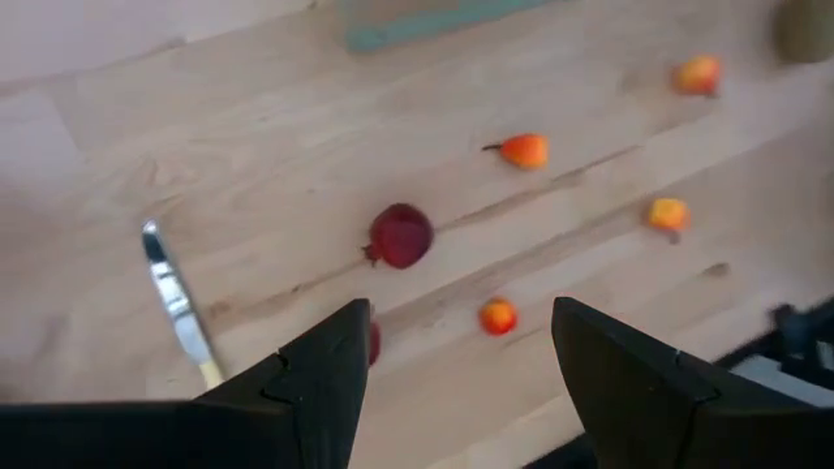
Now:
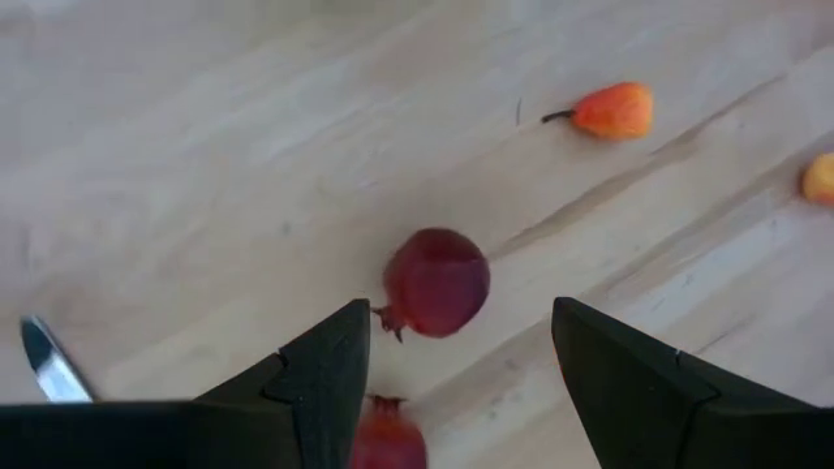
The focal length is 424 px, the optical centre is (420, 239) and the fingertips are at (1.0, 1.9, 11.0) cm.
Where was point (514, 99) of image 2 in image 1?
[468, 133]
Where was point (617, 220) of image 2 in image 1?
[524, 220]
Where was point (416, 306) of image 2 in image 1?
[387, 248]
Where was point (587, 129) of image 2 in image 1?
[510, 159]
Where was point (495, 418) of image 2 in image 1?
[427, 337]
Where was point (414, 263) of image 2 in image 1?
[389, 223]
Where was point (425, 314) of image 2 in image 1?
[392, 253]
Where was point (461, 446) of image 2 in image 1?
[403, 353]
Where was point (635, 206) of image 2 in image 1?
[536, 213]
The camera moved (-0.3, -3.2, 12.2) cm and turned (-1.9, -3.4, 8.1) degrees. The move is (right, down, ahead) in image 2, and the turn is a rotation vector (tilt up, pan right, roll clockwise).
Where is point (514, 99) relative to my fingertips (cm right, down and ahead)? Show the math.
Match in image 1: (468, 133)
Lens distortion: small
Corrected for the turn = (468, 133) rotated by (1.9, 3.4, -8.1) degrees = (477, 109)
Parallax in x = 477 - 514 = -37 px
Pixels from centre = 477 - 420 = 57 px
Depth = (focal length * move right - pixels from centre * move ahead) / parallax = (424 * (-0.3) - 57 * 12.2) / (-37) = (-127.2 - 695.4) / (-37) = -822.6 / (-37) = 22.2 cm
Right of the camera = (x - centre x) * depth / focal length = (514 - 420) * 22.2 / 424 = 4.9 cm
Down from the camera = (y - centre y) * depth / focal length = (99 - 239) * 22.2 / 424 = -7.3 cm
From the fingertips = (right, down, depth) - fingertips = (4.9, -7.3, 22.2) - (1.0, 1.9, 11.0) = (3.9, -9.2, 11.2) cm
If I closed now, would that point be between the fingertips? no
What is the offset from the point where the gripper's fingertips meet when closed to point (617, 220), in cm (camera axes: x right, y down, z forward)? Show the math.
Match in image 1: (524, 220)
Lens distortion: small
Corrected for the turn = (524, 220) rotated by (1.9, 3.4, -8.1) degrees = (547, 189)
Parallax in x = 547 - 617 = -70 px
Pixels from centre = 547 - 420 = 127 px
Depth = (focal length * move right - pixels from centre * move ahead) / parallax = (424 * (-0.3) - 127 * 12.2) / (-70) = (-127.2 - 1549.4) / (-70) = -1676.6 / (-70) = 24.0 cm
Right of the camera = (x - centre x) * depth / focal length = (617 - 420) * 24.0 / 424 = 11.2 cm
Down from the camera = (y - centre y) * depth / focal length = (220 - 239) * 24.0 / 424 = -1.1 cm
From the fingertips = (right, down, depth) - fingertips = (11.2, -1.1, 24.0) - (1.0, 1.9, 11.0) = (10.2, -3.0, 13.0) cm
If I closed now, would that point be between the fingertips? no
